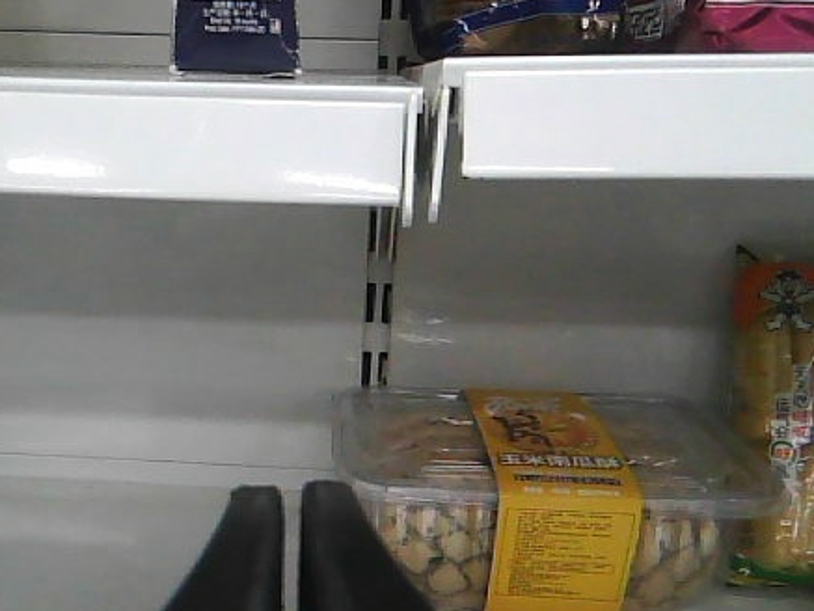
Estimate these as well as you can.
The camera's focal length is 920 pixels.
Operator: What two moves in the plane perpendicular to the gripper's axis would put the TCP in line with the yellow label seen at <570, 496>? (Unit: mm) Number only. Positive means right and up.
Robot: 149, -184
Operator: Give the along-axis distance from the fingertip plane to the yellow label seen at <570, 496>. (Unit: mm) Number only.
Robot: 306
